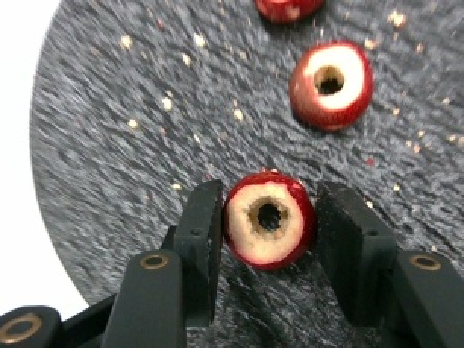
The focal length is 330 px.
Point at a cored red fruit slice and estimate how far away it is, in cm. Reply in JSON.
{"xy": [270, 218], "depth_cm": 10.6}
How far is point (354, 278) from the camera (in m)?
0.074
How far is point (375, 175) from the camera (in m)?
0.119
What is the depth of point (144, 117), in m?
0.140
